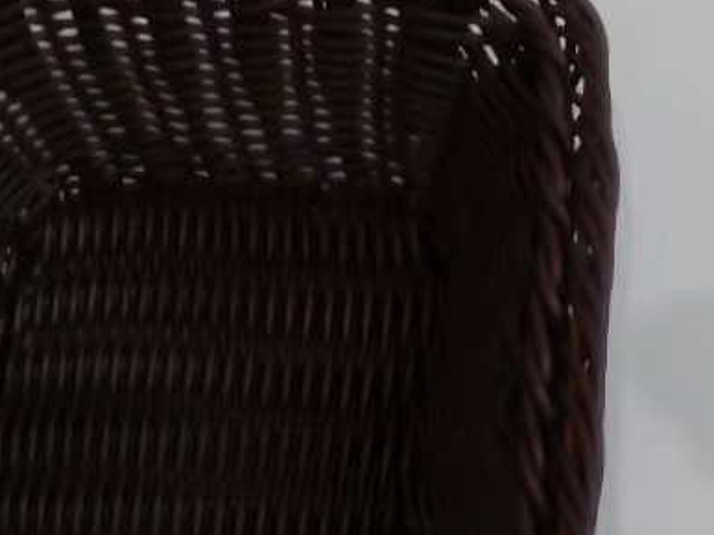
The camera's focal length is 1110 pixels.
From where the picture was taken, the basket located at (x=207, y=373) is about 34cm away.
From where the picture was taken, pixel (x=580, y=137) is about 26cm away.
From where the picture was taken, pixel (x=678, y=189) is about 36cm away.
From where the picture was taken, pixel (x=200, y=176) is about 36cm away.
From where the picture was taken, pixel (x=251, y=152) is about 35cm away.
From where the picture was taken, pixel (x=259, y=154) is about 35cm away.
